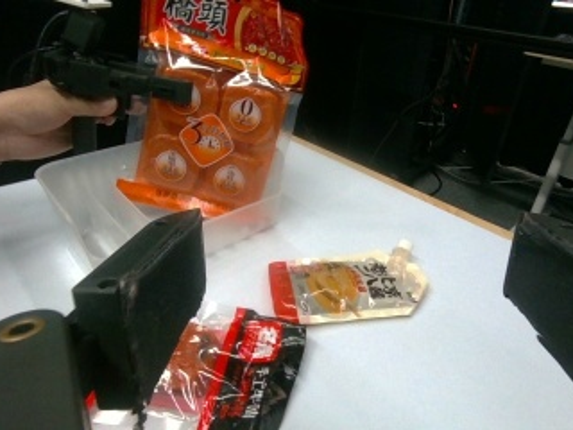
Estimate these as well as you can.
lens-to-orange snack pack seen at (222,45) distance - 421 mm.
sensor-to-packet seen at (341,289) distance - 379 mm.
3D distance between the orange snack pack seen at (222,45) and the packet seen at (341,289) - 289 mm.
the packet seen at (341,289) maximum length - 164 mm.
